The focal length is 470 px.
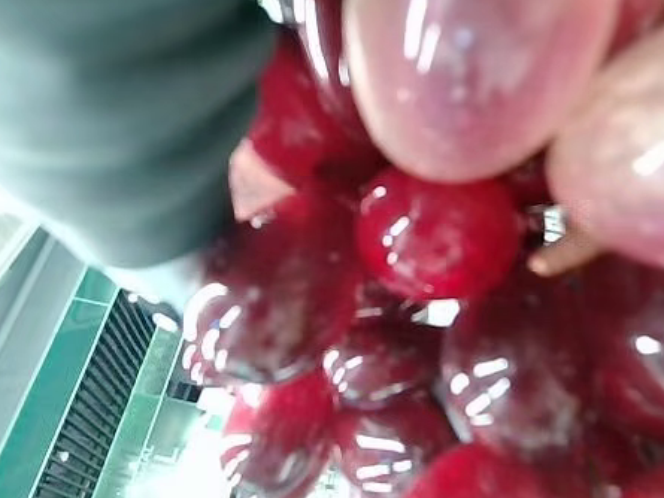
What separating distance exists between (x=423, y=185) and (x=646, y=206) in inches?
1.51

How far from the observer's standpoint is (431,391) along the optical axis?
10.0 centimetres

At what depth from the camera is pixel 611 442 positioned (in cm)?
10.7

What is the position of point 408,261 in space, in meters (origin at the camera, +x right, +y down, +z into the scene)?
(0.013, 0.002, 0.081)

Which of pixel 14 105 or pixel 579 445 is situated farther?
pixel 579 445

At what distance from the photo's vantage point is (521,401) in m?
0.08

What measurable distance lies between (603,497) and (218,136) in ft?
0.36

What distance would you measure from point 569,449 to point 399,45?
0.07 meters

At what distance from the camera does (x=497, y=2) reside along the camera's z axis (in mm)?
80

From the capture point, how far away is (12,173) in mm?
72

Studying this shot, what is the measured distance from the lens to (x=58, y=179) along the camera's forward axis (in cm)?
7.3

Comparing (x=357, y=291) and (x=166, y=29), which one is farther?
(x=357, y=291)

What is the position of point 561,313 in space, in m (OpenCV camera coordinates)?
(0.041, 0.012, 0.085)

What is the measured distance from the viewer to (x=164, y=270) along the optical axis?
96mm

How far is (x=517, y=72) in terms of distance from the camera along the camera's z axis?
8.4cm

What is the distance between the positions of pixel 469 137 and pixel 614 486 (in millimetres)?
85

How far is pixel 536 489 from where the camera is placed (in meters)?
0.09

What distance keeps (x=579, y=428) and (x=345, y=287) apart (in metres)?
0.05

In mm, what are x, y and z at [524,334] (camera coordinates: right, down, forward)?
(32, 14, 79)

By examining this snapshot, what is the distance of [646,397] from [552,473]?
22 millimetres

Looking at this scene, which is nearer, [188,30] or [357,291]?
[188,30]
